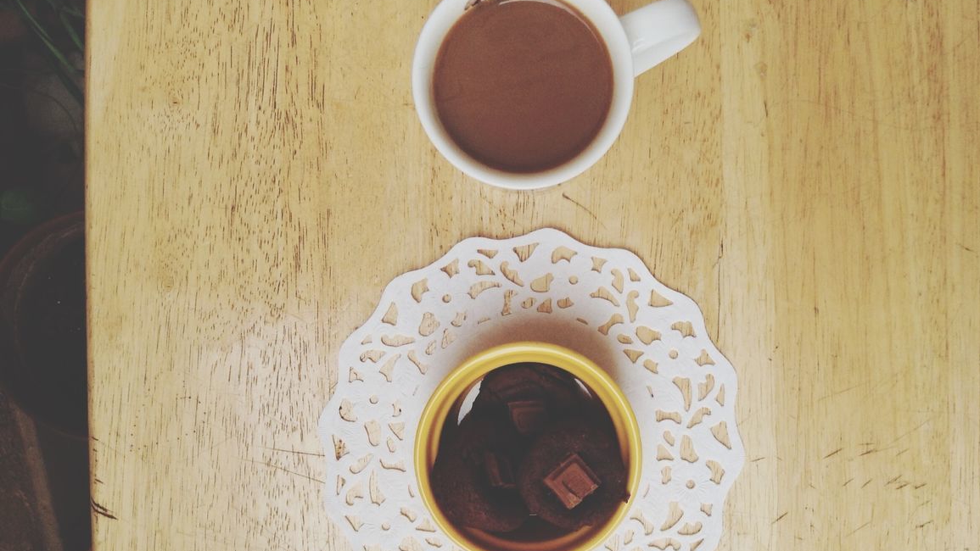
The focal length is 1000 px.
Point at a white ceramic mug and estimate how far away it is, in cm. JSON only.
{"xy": [616, 32], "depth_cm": 38.4}
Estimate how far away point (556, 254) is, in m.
0.439
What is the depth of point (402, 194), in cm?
43.6
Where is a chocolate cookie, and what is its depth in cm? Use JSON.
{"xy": [479, 475], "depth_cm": 39.8}
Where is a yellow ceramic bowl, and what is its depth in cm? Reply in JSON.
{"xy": [456, 397], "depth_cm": 40.5}
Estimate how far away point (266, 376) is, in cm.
43.9
